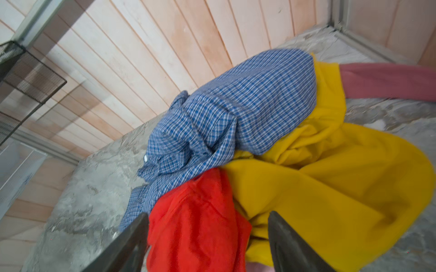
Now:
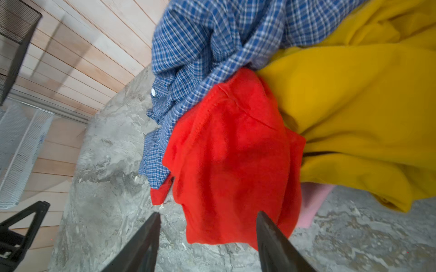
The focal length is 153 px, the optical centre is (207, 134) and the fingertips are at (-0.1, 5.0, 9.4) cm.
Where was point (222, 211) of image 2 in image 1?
out of view
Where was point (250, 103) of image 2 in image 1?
[212, 194]
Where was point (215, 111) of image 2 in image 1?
[184, 202]
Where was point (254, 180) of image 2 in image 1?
[209, 259]
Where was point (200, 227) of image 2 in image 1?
out of view
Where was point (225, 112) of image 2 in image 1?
[192, 203]
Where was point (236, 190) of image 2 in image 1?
[196, 268]
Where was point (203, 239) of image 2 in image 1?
out of view
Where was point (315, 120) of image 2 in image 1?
[258, 211]
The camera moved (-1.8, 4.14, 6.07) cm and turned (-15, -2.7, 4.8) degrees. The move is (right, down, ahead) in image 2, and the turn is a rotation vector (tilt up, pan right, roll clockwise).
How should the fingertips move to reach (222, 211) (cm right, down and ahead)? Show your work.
In image 1: out of view, so can't triangulate
Depth by eye ≈ 13.8 cm
Right of the camera ≈ 1.3 cm
Down from the camera ≈ 6.6 cm
From the fingertips = (right, down, depth) - fingertips = (1.3, 6.6, 13.8) - (-0.1, 5.0, 9.4) = (1.4, 1.6, 4.4) cm
Would the fingertips close on that exact spot? no
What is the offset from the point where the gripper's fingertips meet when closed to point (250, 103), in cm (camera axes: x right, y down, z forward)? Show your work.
In image 1: (212, 194)
Lens distortion: small, but non-square pixels can throw off triangulation
Depth by eye ≈ 12.7 cm
Right of the camera ≈ 3.6 cm
Down from the camera ≈ -2.4 cm
From the fingertips = (right, down, depth) - fingertips = (3.6, -2.4, 12.7) - (-0.1, 5.0, 9.4) = (3.7, -7.4, 3.3) cm
Would the fingertips close on that exact spot? no
